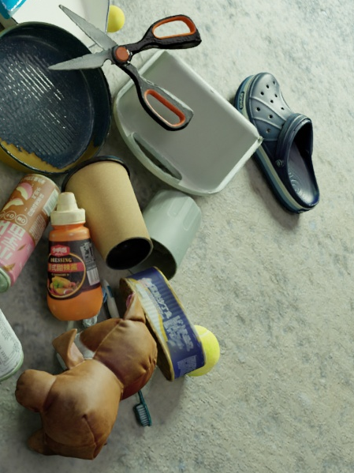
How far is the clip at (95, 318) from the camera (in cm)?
89.7
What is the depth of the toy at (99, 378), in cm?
81.6
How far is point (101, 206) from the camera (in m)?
0.852
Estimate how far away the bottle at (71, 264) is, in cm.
85.7
